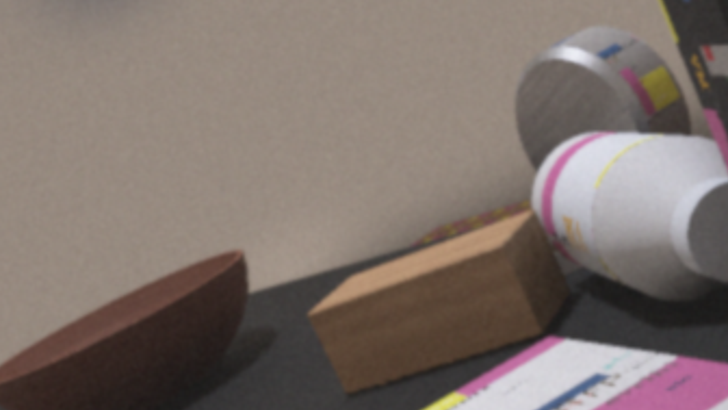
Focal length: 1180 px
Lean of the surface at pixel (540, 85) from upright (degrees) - 0 degrees
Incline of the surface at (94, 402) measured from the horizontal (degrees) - 48 degrees
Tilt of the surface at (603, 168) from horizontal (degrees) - 28 degrees
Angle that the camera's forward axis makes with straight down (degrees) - 84 degrees
